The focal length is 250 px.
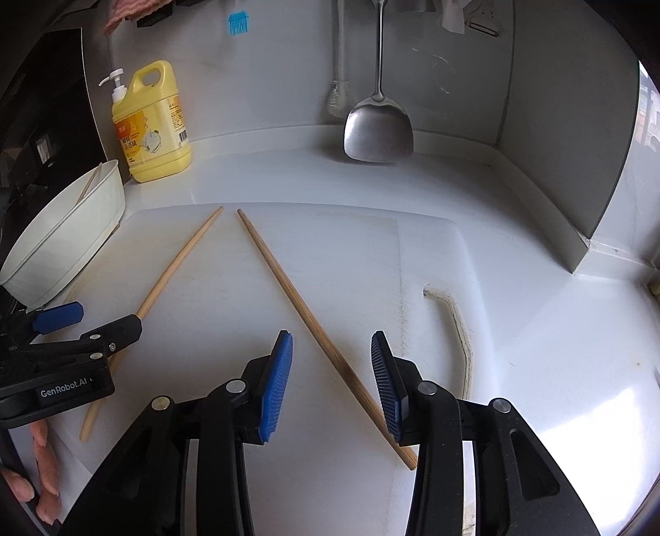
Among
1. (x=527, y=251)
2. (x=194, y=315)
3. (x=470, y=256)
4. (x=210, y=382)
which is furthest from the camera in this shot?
(x=527, y=251)

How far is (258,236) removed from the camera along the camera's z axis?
0.199m

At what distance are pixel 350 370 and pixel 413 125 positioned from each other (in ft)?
1.297

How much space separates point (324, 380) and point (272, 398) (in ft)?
0.169

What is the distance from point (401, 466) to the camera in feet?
0.305

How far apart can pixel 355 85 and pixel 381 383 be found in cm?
40.0

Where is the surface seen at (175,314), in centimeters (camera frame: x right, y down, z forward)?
(-10.9, 2.3, 15.1)

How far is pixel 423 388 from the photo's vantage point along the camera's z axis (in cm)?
7.4

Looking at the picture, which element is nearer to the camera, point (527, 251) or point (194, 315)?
point (194, 315)

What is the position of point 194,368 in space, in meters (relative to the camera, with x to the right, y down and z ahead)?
(-0.080, 0.051, 0.126)

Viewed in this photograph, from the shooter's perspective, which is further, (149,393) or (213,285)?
(213,285)

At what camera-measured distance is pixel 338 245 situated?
19.2 centimetres

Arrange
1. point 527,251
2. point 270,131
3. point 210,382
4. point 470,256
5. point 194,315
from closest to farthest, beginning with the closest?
point 210,382 < point 194,315 < point 470,256 < point 527,251 < point 270,131

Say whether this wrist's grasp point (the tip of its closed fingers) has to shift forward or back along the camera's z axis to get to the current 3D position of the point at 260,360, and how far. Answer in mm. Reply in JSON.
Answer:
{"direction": "back", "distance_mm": 35}

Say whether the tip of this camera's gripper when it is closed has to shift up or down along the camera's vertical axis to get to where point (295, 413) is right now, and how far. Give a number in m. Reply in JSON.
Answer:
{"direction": "down", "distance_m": 0.029}

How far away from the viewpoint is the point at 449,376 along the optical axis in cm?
12.6

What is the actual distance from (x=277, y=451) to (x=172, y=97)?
0.477 metres

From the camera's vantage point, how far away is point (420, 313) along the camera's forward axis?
152 mm

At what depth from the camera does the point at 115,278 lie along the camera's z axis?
0.177 m

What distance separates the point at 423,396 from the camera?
0.232 ft

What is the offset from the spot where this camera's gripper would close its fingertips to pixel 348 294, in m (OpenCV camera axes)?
(0.010, -0.028, 0.033)

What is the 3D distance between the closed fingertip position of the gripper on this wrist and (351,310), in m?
0.032

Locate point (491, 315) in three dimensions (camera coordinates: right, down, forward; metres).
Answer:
(0.118, 0.025, 0.159)

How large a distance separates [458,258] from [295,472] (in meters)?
0.183

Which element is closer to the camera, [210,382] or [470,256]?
[210,382]

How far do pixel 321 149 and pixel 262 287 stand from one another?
0.300m

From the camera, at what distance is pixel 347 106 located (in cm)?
32.2
